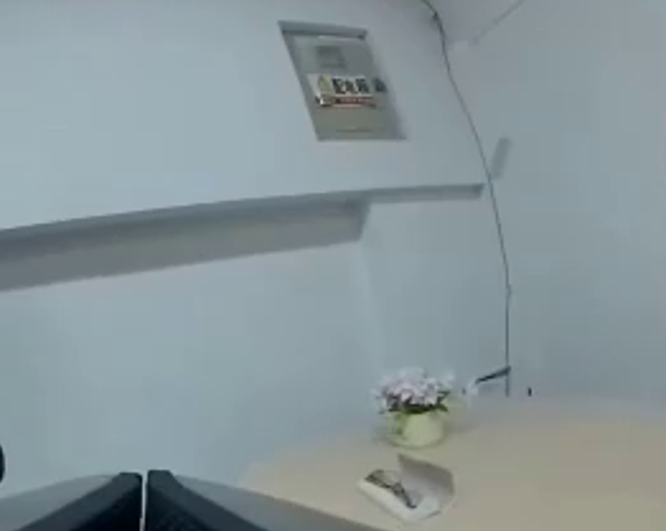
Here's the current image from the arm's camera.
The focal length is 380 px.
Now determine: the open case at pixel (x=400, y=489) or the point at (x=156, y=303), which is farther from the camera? the point at (x=156, y=303)
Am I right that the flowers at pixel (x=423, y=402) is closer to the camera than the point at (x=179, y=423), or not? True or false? true
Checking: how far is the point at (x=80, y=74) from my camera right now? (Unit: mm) about 1026mm
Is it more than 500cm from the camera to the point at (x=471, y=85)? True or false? false
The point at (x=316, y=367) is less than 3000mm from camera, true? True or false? true
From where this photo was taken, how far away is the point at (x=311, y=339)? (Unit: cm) about 145.5cm
